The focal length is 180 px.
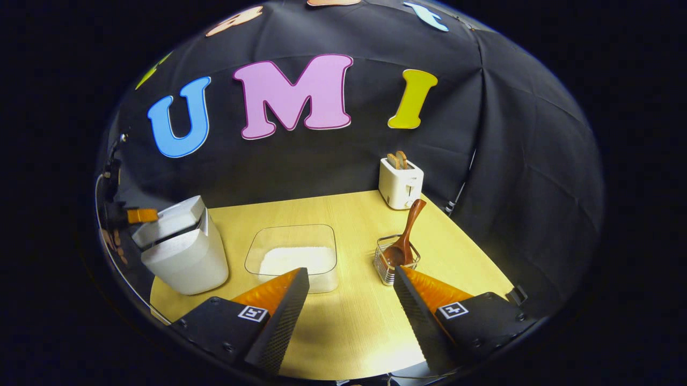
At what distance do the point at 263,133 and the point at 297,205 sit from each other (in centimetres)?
35.8

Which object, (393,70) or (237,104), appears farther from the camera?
(393,70)

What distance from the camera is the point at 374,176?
2.515ft

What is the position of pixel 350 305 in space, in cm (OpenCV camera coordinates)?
(1.3, 26.9, 31.1)

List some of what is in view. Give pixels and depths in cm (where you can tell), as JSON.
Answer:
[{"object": "wooden spoon", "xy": [406, 242], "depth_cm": 34.8}, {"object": "white toaster", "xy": [400, 183], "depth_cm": 58.7}, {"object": "light wooden table", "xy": [354, 327], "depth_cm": 25.9}, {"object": "wire chopstick holder", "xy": [394, 265]}, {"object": "white rice cooker", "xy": [183, 257]}]

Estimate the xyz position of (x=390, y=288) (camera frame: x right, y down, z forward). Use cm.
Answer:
(10.8, 24.3, 34.6)

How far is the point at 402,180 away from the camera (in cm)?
58.0

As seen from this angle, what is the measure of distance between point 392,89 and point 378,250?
0.571m

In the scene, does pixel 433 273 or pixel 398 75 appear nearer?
pixel 433 273

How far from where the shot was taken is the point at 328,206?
2.270 feet

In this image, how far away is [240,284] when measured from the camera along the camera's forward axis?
0.339 meters

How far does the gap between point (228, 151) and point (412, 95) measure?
27.12 inches

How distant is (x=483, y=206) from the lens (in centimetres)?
61.0

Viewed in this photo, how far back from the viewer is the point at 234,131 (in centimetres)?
42.1

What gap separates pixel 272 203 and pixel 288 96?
50.0 cm

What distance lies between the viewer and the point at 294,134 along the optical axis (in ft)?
1.675

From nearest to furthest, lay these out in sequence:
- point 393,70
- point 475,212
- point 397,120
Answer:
point 393,70
point 397,120
point 475,212

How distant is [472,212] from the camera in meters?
0.671
